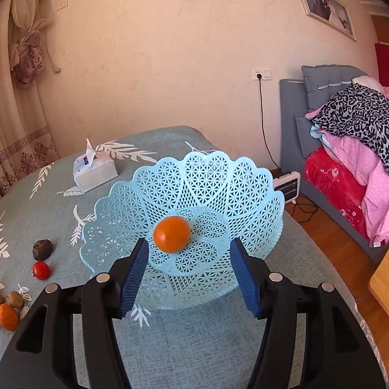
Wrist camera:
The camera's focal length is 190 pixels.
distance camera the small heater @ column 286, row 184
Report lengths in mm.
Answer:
1150 millimeters.
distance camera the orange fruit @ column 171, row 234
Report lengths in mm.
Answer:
187 millimeters.
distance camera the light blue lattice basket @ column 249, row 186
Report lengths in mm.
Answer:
210 millimeters.
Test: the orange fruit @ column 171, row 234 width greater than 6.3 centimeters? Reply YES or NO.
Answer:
NO.
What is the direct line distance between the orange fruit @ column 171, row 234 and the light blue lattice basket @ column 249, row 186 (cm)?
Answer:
10.6 centimeters.
